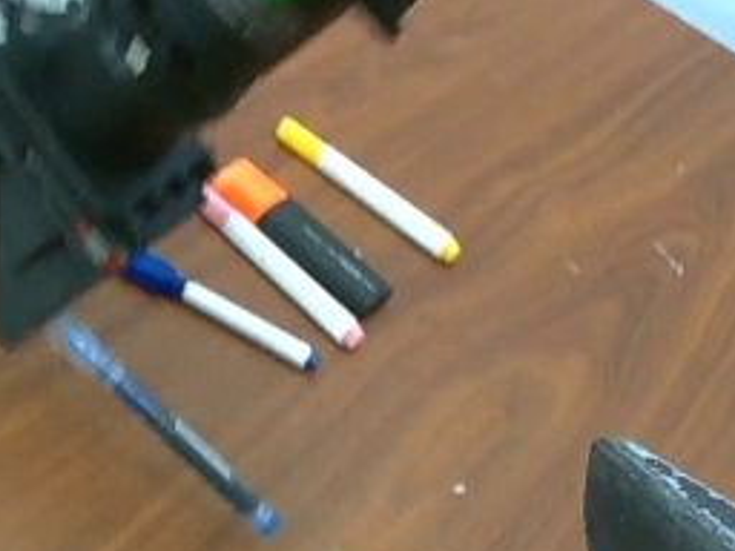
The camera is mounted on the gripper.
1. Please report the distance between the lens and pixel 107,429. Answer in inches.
The camera is 18.5 inches from pixel 107,429.
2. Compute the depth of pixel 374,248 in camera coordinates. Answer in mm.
Depth: 580 millimeters.
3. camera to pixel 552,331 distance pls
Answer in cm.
Estimated at 57.0 centimeters.
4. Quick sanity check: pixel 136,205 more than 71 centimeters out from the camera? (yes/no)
no
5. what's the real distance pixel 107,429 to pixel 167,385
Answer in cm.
Roughly 3.5 centimeters.
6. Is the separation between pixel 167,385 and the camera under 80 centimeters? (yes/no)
yes
